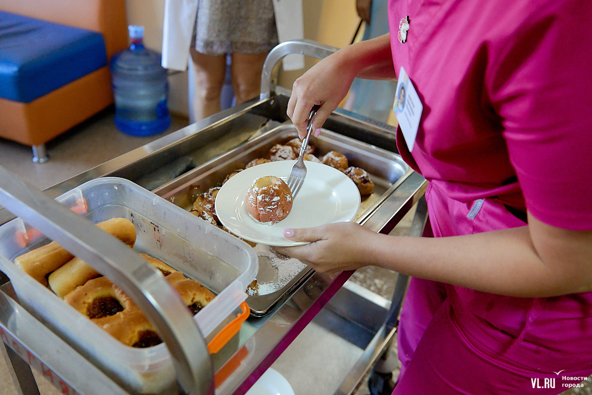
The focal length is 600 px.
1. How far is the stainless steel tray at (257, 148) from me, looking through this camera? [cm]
Roughly 106.5 cm
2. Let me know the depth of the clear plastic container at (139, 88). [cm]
Roughly 216.4 cm
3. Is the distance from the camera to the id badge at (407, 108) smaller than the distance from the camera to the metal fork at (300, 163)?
Yes
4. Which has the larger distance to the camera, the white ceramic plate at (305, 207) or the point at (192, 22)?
The point at (192, 22)
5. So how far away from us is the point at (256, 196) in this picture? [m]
Roughly 0.828 m
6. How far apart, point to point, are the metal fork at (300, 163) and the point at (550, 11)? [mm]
Roughly 450 mm
